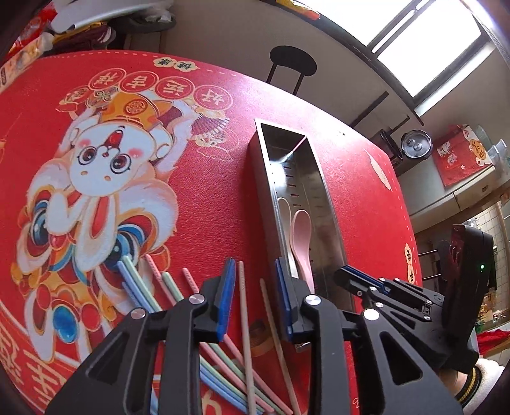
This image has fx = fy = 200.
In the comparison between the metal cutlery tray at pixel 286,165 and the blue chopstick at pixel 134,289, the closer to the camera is the blue chopstick.
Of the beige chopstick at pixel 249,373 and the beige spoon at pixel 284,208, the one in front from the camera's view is the beige chopstick.
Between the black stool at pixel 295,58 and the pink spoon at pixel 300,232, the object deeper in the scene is the black stool.
